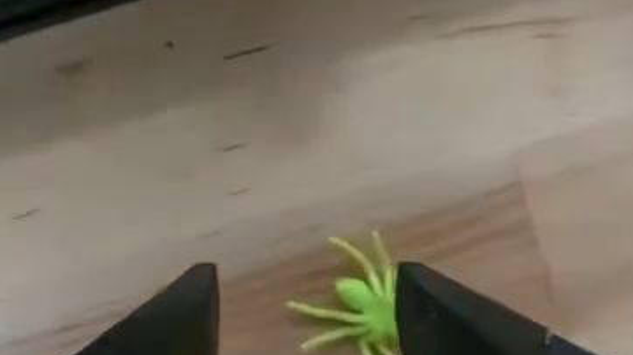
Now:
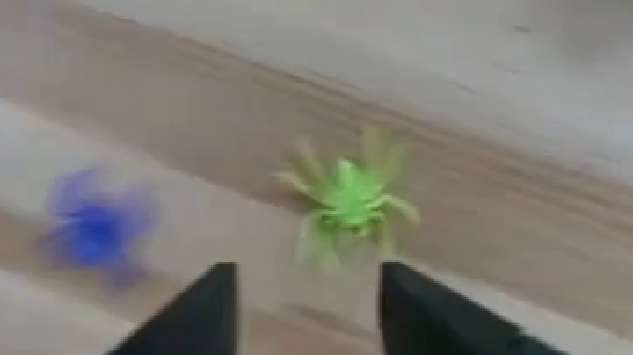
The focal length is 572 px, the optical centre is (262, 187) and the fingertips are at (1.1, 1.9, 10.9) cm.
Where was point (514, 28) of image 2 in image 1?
[223, 152]
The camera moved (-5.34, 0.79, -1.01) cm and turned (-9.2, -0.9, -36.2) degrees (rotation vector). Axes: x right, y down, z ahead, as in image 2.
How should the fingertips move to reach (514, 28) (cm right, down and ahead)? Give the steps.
In image 1: (223, 152)
Lens distortion: small
Corrected for the turn = (223, 152) rotated by (9.2, 0.9, 36.2) degrees = (288, 50)
Disparity in x = 288 - 514 = -226 px
Pixels from centre = 288 - 262 = 26 px
Depth = (focal length * move right - pixels from centre * move ahead) / disparity = (572 * (-5.34) - 26 * (-1.01)) / (-226) = (-3054.48 - (-26.26)) / (-226) = -3028.22 / (-226) = 13.4 cm
Right of the camera = (x - centre x) * depth / focal length = (514 - 262) * 13.4 / 572 = 5.9 cm
Down from the camera = (y - centre y) * depth / focal length = (28 - 187) * 13.4 / 572 = -3.7 cm
From the fingertips = (right, down, depth) - fingertips = (5.9, -3.7, 13.4) - (1.1, 1.9, 10.9) = (4.8, -5.6, 2.5) cm
Would the fingertips close on that exact spot? no
